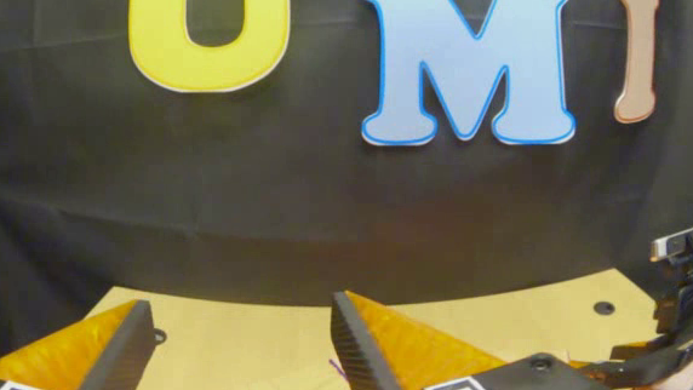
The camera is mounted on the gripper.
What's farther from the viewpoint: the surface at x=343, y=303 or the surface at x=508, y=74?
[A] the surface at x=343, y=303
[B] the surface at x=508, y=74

[B] the surface at x=508, y=74

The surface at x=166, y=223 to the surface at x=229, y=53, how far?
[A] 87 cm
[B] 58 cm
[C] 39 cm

[C] 39 cm

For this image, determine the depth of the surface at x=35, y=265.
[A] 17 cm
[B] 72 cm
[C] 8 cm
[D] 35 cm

[B] 72 cm

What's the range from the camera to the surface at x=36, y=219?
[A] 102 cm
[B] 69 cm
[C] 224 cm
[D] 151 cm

[B] 69 cm

